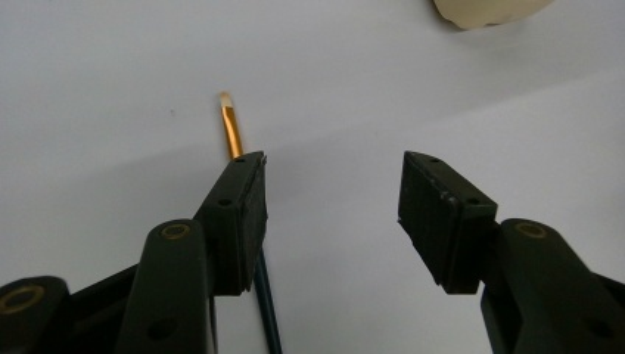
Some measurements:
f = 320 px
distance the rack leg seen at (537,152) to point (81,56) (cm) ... can't see any rack leg
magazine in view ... no
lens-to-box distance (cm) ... not in this picture
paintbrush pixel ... (233,133)
